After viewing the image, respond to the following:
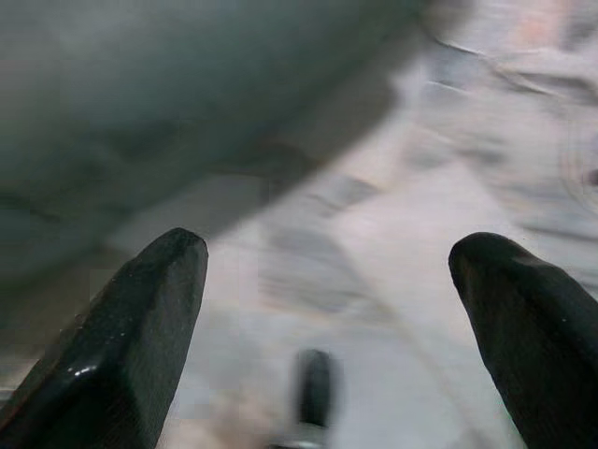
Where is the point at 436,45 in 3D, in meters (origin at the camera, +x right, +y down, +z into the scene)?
(0.296, -0.378, 0.815)

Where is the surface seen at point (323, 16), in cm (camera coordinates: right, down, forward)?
(2.2, -18.8, 34.8)

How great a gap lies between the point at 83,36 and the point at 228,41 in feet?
0.37

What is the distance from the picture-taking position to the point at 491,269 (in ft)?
0.27

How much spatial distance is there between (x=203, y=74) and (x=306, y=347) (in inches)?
18.90

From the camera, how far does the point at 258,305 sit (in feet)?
2.21

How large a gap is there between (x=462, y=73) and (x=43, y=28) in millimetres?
764

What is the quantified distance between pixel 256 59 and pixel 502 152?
2.022ft

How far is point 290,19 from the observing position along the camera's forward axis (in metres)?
0.34

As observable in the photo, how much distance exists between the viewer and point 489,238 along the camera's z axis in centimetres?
9.4

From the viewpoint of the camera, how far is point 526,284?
0.231ft

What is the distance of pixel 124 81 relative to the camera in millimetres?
309

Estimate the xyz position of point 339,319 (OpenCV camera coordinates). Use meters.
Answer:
(0.069, 0.173, 0.660)

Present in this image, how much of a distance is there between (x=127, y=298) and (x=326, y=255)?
64.4cm

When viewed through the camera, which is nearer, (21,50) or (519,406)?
(519,406)

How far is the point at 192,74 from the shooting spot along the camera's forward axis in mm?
329

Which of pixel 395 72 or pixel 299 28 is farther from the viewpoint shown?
pixel 395 72

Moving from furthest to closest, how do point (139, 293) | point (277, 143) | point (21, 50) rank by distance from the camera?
1. point (277, 143)
2. point (21, 50)
3. point (139, 293)

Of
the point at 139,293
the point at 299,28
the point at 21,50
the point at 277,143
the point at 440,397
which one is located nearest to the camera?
the point at 139,293

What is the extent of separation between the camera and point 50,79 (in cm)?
29.0

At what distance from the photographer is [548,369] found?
64 millimetres

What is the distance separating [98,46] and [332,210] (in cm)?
51.5

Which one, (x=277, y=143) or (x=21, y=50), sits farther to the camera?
(x=277, y=143)
